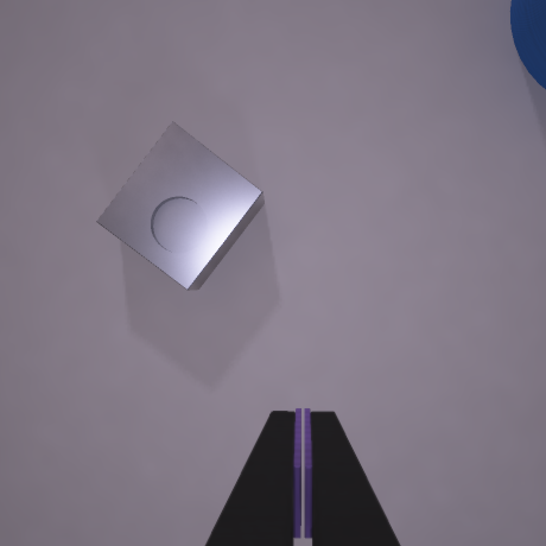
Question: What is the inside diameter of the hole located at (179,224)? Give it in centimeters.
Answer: 2.9 cm.

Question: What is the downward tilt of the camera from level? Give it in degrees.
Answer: 88°.

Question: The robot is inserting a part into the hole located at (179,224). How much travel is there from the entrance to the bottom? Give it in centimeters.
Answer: 0.5 cm.

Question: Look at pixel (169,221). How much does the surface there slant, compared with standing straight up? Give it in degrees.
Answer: 90°.

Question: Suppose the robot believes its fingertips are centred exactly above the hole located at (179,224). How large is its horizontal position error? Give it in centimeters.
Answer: 9.1 cm.

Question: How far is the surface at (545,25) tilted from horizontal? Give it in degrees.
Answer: 90°.

